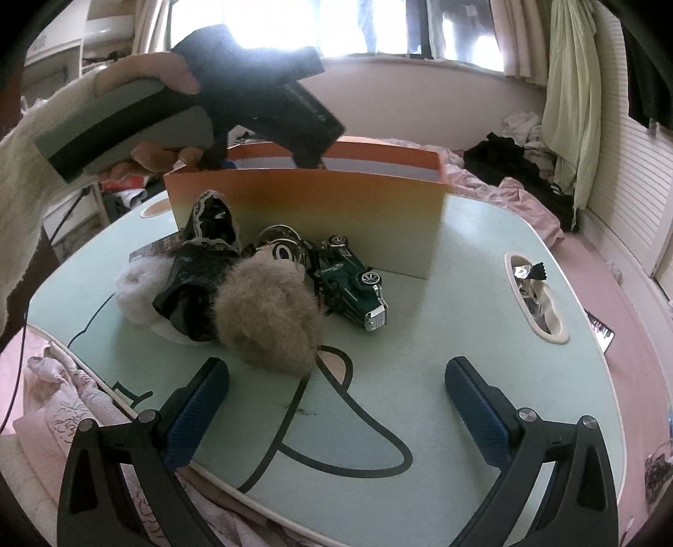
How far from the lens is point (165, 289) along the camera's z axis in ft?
0.36

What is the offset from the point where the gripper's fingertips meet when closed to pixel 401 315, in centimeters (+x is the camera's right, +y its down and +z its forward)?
(3.6, -2.0, 1.8)

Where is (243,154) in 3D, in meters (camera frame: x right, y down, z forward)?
(-0.117, -0.167, 0.282)

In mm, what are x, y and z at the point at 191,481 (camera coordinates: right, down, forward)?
(-61, 82, 72)

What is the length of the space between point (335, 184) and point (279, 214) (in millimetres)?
48

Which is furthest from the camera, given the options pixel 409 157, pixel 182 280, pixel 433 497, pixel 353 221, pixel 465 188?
pixel 465 188

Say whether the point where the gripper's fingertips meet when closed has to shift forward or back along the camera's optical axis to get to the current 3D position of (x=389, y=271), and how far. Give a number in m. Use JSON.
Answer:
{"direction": "forward", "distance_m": 0.051}

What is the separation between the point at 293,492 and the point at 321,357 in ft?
0.22

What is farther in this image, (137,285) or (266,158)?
(266,158)

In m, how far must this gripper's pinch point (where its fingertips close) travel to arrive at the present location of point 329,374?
0.01

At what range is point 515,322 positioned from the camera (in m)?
0.14

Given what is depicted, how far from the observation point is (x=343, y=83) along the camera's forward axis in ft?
3.72

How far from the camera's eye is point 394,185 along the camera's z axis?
5.33 inches

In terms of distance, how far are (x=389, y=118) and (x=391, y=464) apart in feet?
4.99

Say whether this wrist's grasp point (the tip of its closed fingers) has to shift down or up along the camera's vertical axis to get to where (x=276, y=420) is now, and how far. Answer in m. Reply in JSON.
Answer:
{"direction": "down", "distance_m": 0.021}

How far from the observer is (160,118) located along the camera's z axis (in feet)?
0.31

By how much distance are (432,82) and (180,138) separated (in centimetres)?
145.4

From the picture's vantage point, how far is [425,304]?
0.505ft

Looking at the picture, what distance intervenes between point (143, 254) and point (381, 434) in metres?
0.21

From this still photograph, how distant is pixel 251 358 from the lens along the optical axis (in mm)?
109

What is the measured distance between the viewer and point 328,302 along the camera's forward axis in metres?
0.14

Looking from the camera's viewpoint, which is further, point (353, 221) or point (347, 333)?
point (353, 221)

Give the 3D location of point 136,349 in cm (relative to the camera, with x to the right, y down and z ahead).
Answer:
(-12.5, 3.9, 12.3)

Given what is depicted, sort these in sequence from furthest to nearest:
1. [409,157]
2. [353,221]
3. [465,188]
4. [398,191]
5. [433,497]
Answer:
[465,188] → [409,157] → [353,221] → [398,191] → [433,497]

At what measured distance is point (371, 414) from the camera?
0.332 feet

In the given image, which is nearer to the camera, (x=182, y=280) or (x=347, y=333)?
(x=182, y=280)
